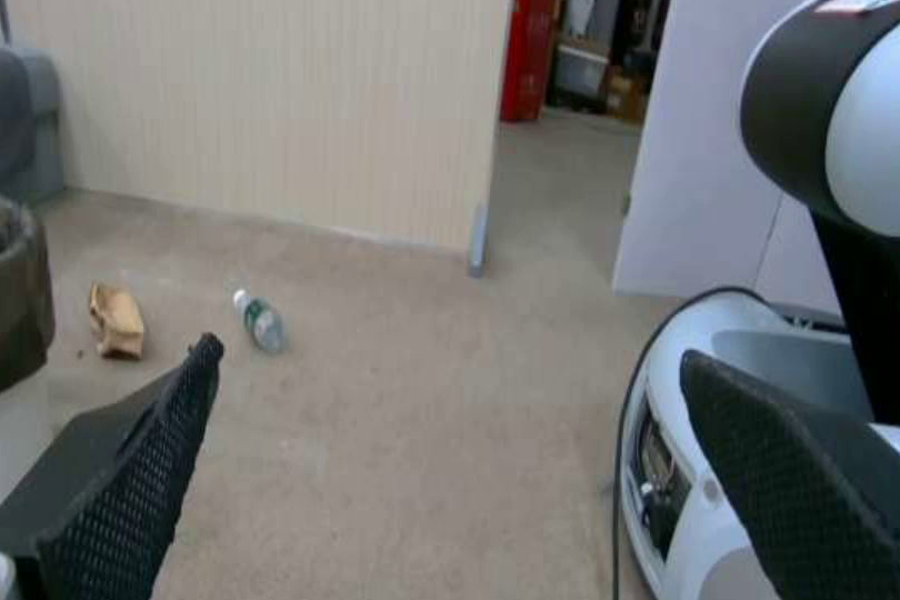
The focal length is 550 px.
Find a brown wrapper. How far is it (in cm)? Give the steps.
Location: (115, 318)
Endpoints: (117, 288), (117, 357)
Size in pixels = 357 - 288 = 69 px
Physical size ~ 12.9 cm
Depth = focal length * physical size / size in pixels = 550 * 12.9 / 69 = 102.8 cm
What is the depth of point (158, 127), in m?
1.527
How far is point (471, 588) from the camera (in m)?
0.686
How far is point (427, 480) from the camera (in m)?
0.825
